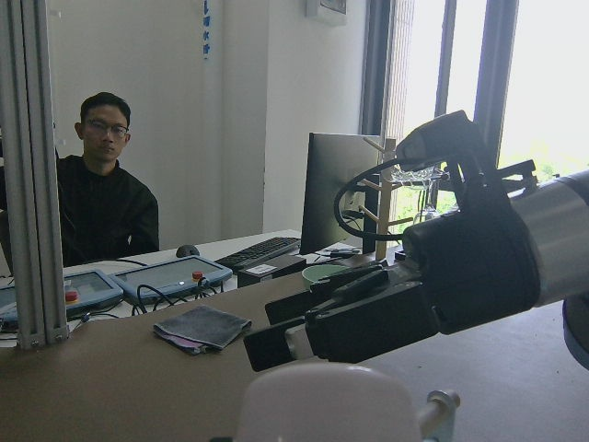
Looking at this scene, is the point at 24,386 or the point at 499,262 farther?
the point at 24,386

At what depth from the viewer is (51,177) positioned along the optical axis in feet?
2.06

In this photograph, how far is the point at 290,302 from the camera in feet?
1.07

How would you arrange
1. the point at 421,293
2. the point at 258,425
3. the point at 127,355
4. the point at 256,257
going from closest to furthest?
the point at 258,425 → the point at 421,293 → the point at 127,355 → the point at 256,257

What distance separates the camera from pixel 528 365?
66.1cm

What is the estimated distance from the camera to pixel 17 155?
59.3cm

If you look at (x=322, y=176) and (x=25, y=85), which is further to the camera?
(x=322, y=176)

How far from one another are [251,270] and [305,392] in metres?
1.09

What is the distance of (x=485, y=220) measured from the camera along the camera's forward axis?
0.27 m

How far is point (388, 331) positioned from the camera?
228 millimetres

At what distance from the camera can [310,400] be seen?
106mm

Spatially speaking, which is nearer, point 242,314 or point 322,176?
point 242,314

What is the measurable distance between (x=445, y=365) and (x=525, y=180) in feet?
1.48

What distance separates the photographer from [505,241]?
0.26m

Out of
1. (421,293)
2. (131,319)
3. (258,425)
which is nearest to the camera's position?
(258,425)

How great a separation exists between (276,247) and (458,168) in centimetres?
132.1

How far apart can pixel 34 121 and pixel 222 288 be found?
0.70 metres

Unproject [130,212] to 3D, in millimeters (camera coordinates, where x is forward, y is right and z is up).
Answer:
(1711, -658, 45)

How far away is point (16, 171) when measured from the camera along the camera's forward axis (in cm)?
59.4

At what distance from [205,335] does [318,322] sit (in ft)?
1.70

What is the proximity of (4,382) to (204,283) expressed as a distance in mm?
629

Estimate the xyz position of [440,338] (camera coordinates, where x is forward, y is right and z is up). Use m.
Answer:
(0.743, 0.252, -0.199)

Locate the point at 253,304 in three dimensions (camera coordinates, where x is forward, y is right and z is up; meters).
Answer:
(0.863, -0.084, -0.163)
